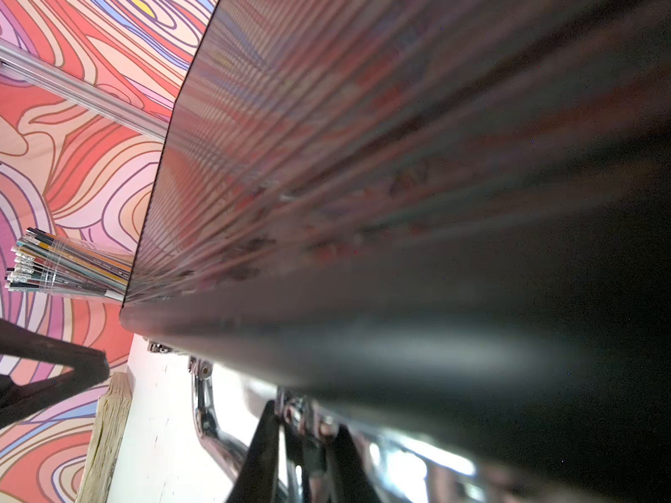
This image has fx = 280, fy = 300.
1. which of the surface at (39, 231) and the surface at (49, 462) does the camera see from farther away
The surface at (49, 462).
2. what depth is the surface at (132, 206) at
Use centimetres.
58.3cm.
3. Depth estimate for the surface at (20, 55), please. Use centimetres.
45.8cm.
4. What depth does the camera see the surface at (138, 463) at in centimetres?
28.1cm.
5. Give the depth of the surface at (12, 170) relative to the camera. Use centimetres.
44.8cm.
